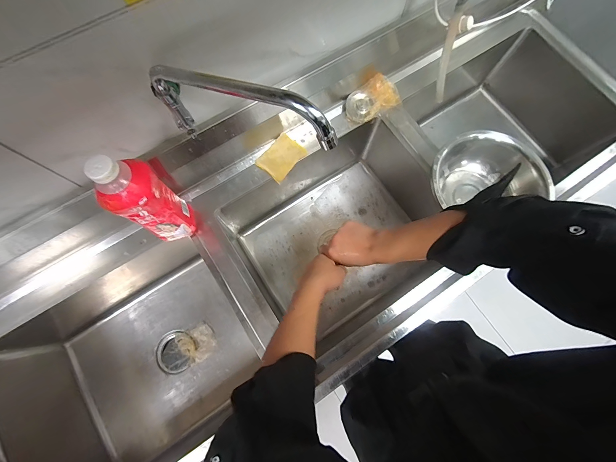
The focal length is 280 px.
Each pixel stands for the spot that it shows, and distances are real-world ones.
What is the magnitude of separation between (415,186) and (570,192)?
57.5cm

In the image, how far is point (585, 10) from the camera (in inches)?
39.25

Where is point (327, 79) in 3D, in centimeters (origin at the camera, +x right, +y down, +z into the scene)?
(5.0, -39.0, 71.4)

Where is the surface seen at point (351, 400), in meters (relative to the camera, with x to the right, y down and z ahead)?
(0.092, 0.354, 0.580)

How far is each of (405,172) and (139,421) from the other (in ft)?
3.228

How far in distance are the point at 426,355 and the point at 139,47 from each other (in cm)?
71.1

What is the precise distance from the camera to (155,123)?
0.508m

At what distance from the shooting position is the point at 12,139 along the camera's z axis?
0.398 meters

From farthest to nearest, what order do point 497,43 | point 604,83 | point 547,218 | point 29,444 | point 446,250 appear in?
point 497,43, point 604,83, point 29,444, point 446,250, point 547,218

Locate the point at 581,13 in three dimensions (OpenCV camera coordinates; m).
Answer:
(0.995, -0.790, 1.011)

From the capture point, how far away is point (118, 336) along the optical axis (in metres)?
0.789

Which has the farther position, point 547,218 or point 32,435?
point 32,435

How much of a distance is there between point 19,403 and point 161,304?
1.090ft

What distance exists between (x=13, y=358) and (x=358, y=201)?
37.67 inches

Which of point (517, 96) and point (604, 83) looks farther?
point (517, 96)

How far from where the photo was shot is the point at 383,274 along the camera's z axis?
2.748 ft

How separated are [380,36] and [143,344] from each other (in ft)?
3.410

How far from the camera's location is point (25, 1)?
0.338 metres

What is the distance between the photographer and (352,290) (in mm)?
837

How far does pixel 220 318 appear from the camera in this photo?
0.817 metres

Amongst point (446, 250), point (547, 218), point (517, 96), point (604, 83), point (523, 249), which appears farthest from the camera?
point (517, 96)

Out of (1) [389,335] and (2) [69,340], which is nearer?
(1) [389,335]

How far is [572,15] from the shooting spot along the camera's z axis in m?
1.038
